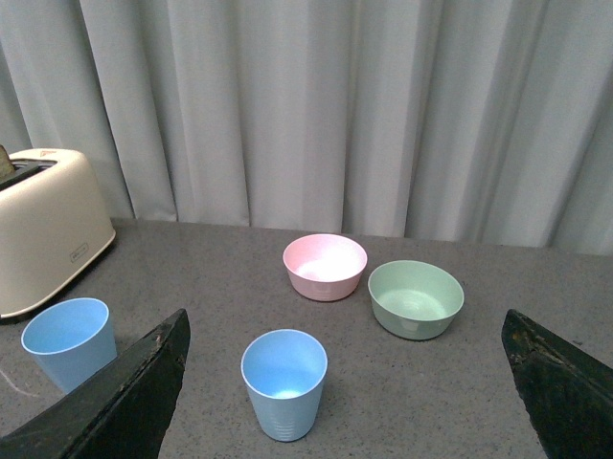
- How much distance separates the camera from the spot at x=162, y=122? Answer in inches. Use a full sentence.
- The camera is separated from the spot at x=162, y=122 by 25.3 in.
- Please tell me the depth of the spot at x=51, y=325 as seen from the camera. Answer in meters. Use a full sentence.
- The distance from the camera to the spot at x=51, y=325 is 0.391 m.
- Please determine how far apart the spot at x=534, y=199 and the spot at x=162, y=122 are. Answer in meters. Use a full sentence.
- Measured point to point, the spot at x=534, y=199 and the spot at x=162, y=122 are 0.642 m apart.
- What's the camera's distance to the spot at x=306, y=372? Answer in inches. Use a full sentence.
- Along the camera's viewing axis, the spot at x=306, y=372 is 14.9 in out.
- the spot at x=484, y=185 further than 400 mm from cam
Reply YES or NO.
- YES
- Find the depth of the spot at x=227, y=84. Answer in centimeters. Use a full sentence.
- From the viewpoint of this photo, the spot at x=227, y=84 is 57.7 cm away.
